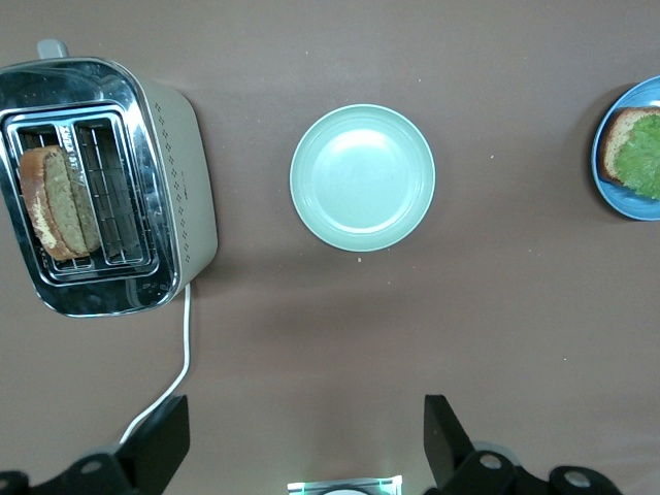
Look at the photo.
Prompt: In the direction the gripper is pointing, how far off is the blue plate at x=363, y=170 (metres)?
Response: 0.409 m

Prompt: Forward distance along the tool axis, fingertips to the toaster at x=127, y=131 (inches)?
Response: 8.7 in

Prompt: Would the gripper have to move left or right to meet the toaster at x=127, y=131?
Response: Left

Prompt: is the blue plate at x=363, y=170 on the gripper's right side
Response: Yes

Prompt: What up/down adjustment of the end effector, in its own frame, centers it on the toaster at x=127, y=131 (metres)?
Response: Up 0.156 m

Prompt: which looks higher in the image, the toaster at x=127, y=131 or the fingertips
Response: The toaster at x=127, y=131

